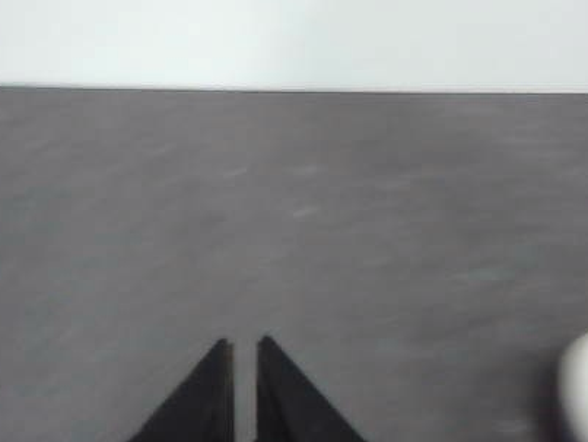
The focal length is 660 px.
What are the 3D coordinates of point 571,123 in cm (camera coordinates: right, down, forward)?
(31.1, -11.1, 77.2)

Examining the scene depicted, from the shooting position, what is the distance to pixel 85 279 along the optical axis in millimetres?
448

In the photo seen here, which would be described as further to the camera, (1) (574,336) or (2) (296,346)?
(1) (574,336)

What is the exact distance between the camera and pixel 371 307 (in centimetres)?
45.6

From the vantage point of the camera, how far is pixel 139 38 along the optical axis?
709 millimetres

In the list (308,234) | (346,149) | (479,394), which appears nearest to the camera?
(479,394)

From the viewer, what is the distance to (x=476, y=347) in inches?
17.05

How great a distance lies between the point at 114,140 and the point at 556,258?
40.3cm

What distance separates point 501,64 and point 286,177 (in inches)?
14.54

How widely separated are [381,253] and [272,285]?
0.097 meters

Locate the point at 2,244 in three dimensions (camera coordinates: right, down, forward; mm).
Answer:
(-213, 17, 472)

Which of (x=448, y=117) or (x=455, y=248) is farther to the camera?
(x=448, y=117)

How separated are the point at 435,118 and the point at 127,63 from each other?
34.8 centimetres

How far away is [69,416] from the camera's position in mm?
351

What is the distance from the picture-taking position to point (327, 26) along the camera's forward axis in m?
0.745

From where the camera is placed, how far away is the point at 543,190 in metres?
0.628

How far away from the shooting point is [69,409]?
0.354m

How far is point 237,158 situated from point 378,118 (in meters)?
0.191

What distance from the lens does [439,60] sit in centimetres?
79.8

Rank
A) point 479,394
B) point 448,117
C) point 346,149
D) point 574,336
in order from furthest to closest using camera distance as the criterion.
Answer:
point 448,117, point 346,149, point 574,336, point 479,394

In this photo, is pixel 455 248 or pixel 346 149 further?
pixel 346 149

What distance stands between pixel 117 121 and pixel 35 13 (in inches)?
5.73

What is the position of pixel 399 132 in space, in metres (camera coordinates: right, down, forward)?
(0.111, -0.094, 0.708)
